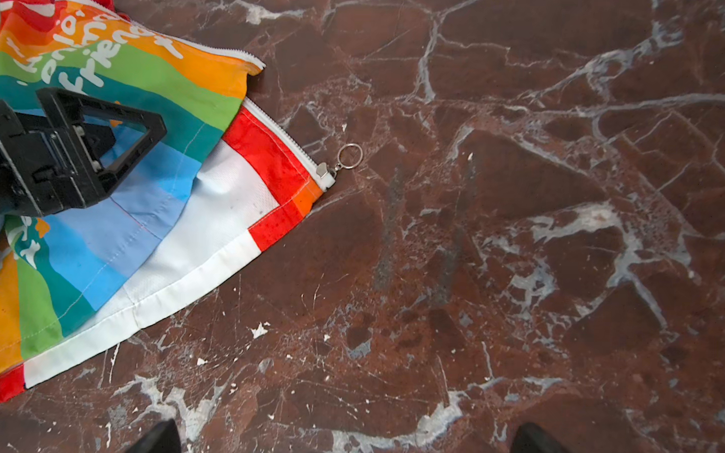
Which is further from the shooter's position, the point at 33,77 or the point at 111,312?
the point at 33,77

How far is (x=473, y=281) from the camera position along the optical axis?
0.226 meters

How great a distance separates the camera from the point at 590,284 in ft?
0.703

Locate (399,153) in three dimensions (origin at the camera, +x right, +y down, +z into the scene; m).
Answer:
(0.027, -0.052, 0.266)

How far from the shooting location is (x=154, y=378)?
0.243m

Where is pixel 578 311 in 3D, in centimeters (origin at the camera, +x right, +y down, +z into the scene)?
(12.9, 4.9, 21.0)

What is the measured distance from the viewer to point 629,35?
0.861 feet

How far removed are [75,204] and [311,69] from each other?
0.210m

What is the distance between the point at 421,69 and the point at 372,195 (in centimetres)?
11.1

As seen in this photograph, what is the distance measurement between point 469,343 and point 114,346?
27.3 centimetres

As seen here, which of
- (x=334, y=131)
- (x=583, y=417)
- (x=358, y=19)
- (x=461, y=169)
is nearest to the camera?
(x=583, y=417)

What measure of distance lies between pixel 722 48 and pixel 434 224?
219 mm

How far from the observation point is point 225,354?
24.0cm

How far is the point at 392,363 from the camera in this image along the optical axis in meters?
0.218

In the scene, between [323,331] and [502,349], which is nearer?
[502,349]

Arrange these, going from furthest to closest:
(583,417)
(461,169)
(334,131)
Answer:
(334,131)
(461,169)
(583,417)

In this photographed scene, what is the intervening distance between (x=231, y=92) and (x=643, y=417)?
0.361m

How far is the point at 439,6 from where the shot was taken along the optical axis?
30.4cm

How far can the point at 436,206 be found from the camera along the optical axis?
0.812ft

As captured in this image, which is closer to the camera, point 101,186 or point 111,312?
point 101,186

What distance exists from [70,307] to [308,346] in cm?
20.9

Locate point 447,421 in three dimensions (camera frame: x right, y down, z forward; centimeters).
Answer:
(5.1, 11.1, 20.2)

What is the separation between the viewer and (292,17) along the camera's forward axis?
1.095ft
